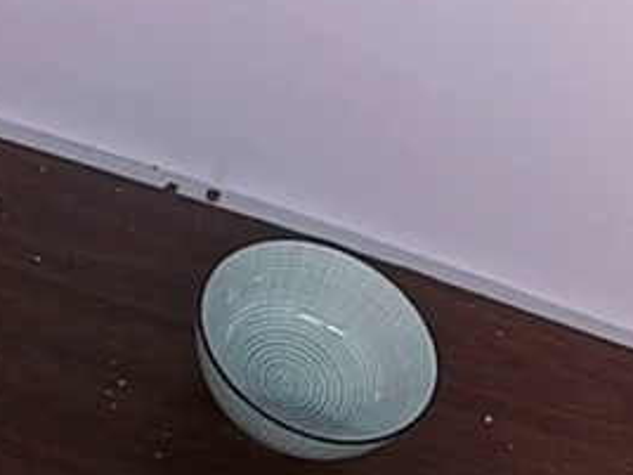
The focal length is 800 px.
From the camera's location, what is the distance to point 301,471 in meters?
0.36

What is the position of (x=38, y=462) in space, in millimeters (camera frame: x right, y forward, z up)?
(-117, 315, -93)

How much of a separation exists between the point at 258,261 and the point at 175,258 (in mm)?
78

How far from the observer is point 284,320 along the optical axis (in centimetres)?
38.0

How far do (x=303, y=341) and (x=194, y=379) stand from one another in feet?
0.18

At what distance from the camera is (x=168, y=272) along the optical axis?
0.42 metres

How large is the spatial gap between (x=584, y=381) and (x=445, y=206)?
0.464ft

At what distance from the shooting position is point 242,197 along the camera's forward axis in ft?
1.66

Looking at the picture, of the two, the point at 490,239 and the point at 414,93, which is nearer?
the point at 414,93

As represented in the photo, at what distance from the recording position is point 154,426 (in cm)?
34.9

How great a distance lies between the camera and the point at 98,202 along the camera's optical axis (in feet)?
1.44

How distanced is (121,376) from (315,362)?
92 millimetres

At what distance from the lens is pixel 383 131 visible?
1.550ft

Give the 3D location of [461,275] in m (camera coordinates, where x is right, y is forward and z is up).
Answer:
(0.097, 0.532, -0.025)

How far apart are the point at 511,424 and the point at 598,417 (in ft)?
0.24

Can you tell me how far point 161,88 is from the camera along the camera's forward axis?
0.46 metres

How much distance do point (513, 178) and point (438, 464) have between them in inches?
7.41

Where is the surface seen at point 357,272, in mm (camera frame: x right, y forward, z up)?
(20, 386, -17)

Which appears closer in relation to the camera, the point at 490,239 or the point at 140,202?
the point at 140,202

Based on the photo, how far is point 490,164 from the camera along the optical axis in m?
0.48
